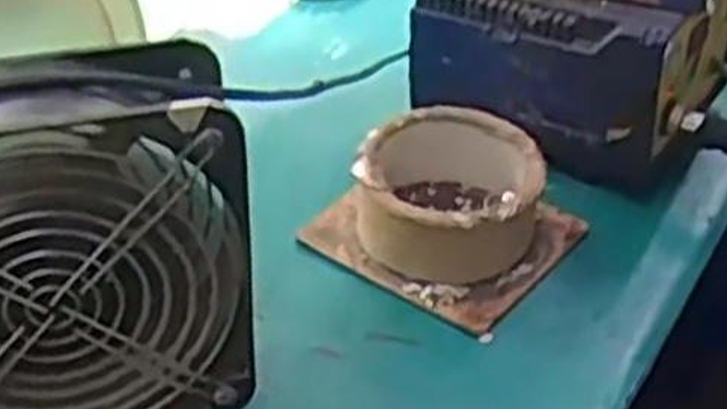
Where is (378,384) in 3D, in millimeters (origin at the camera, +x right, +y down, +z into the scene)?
(7, 77, 494)

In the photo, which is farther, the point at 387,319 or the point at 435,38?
the point at 435,38

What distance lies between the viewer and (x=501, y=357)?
512mm

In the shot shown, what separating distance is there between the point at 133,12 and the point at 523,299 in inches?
8.64

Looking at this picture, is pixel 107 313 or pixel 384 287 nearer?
pixel 107 313

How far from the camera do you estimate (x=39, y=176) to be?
0.386m

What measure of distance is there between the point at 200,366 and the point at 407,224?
0.123 metres

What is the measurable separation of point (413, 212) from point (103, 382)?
15.9cm

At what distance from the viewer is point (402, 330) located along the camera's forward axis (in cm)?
52.2

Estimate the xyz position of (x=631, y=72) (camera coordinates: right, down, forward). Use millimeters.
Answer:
(127, -62, 563)

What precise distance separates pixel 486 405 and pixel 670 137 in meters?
0.187

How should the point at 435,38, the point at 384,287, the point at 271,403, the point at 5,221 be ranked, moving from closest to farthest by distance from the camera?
the point at 5,221, the point at 271,403, the point at 384,287, the point at 435,38

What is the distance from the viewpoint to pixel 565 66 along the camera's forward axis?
1.911ft

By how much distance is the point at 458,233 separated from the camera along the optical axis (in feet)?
1.699

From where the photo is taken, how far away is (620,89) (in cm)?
56.7

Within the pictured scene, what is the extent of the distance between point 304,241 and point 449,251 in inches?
3.10

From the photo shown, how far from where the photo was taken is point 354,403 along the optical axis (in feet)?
1.593

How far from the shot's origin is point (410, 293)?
0.539 meters

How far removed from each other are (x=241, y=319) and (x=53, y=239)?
87mm

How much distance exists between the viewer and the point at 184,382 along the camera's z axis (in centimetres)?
45.4

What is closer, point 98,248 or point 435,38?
point 98,248

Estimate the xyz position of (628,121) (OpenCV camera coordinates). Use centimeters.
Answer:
(12.9, -4.0, 57.3)

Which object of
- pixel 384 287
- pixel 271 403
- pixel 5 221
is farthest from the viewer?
pixel 384 287
